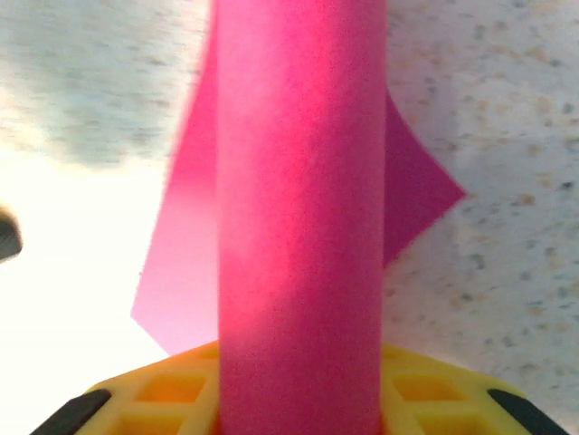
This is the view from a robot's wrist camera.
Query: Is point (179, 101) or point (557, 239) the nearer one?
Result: Point (557, 239).
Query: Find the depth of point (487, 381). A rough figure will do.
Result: 7 centimetres.
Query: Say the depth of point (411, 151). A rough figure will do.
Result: 10 centimetres.
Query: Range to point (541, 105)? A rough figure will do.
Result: 9 centimetres.
